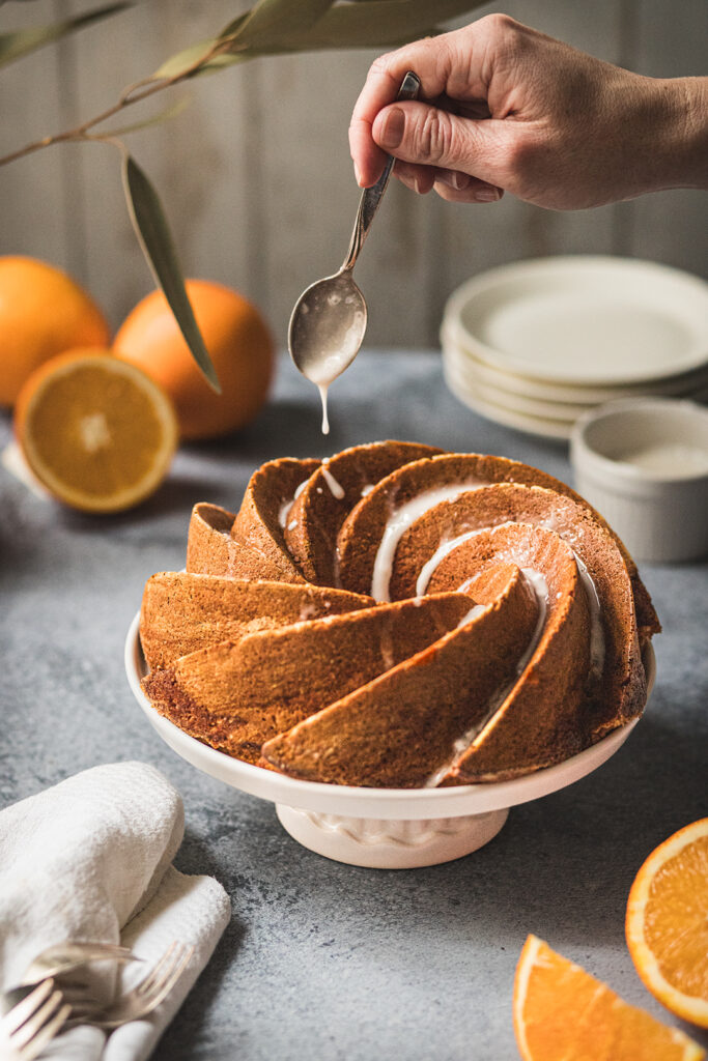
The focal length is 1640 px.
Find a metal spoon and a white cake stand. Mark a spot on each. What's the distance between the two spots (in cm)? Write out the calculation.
Metal spoon: at (339, 296), depth ~ 77.2 cm
White cake stand: at (376, 809), depth ~ 62.7 cm
Offset in the image plane ~ 21.8 cm
Depth offset = 77.2 - 62.7 = 14.5 cm
Distance = sqrt(offset in the image plane**2 + depth offset**2) = sqrt(21.8**2 + 14.5**2) = 26.2 cm
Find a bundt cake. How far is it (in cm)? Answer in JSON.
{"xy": [399, 620], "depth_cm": 64.7}
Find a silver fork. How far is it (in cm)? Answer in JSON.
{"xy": [138, 993], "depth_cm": 61.5}
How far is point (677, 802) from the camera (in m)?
0.733
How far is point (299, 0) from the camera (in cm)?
73.3
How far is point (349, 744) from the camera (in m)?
0.630
